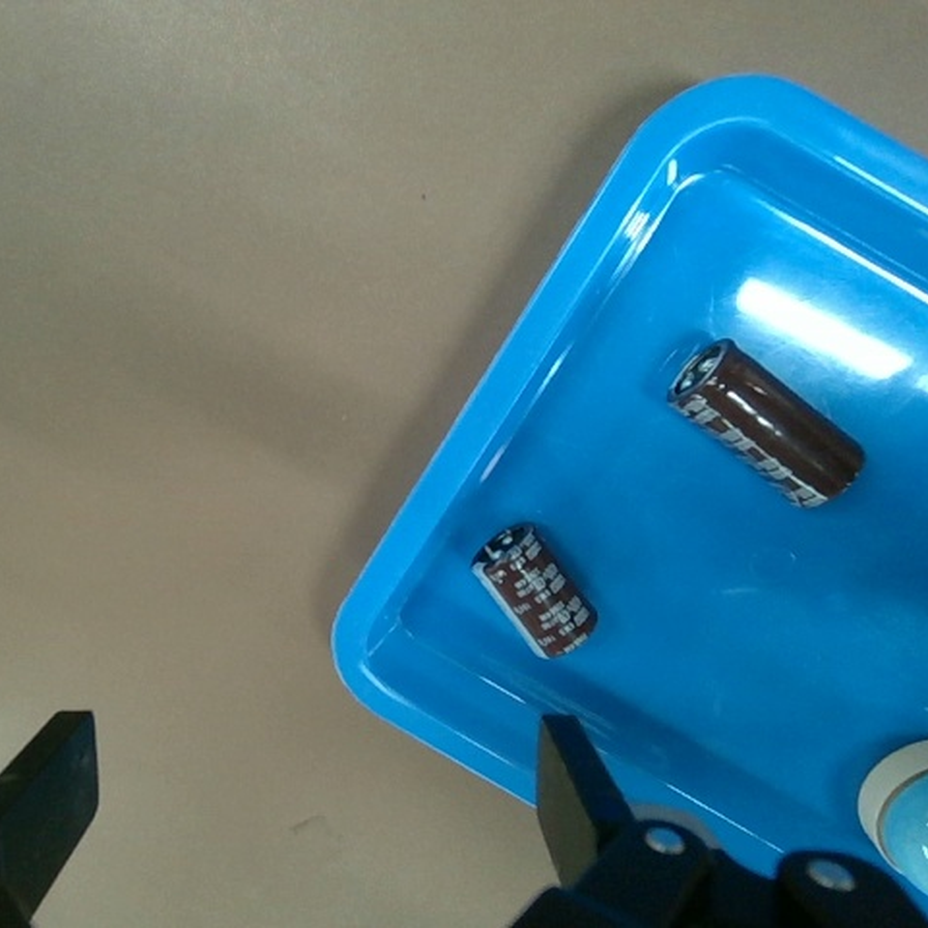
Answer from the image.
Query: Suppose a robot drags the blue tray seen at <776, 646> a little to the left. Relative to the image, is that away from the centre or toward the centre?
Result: Toward the centre.
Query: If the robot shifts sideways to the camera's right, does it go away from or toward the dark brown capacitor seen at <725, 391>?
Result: Toward.
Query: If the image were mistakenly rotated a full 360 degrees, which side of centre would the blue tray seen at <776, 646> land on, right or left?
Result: Right.
